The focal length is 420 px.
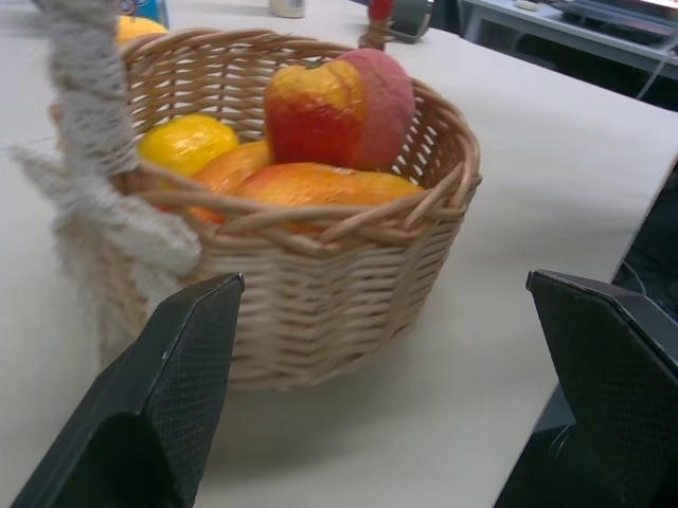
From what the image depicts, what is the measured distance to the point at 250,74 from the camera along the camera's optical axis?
270 mm

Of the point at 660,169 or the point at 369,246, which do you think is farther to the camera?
the point at 660,169

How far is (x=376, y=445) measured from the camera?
188mm

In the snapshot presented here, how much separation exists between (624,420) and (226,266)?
0.11 metres

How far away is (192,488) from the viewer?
0.224 ft

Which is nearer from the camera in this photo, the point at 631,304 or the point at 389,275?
the point at 631,304

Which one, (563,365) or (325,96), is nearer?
(563,365)

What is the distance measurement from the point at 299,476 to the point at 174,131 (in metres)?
0.18

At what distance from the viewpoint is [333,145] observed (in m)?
0.18

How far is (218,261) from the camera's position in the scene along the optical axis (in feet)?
0.43

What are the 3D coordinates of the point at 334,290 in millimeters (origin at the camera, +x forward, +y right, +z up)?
(146, -1, -11)

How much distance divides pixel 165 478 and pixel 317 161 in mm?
147

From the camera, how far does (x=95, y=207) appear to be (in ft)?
0.39

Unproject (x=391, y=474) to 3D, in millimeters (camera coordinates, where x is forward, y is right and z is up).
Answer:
(180, 23, -93)

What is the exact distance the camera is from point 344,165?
0.637 feet

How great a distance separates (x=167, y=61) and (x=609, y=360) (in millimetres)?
244

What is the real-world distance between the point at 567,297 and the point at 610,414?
0.02 meters

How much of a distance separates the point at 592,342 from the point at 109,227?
0.12 metres

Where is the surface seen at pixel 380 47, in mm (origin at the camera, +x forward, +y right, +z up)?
(232, 24, 118)

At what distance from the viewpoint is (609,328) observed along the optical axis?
0.07 m

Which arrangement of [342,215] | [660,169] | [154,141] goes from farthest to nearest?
[660,169]
[154,141]
[342,215]

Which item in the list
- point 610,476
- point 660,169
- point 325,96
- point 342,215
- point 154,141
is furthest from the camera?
point 660,169

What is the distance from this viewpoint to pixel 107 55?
10.2 cm
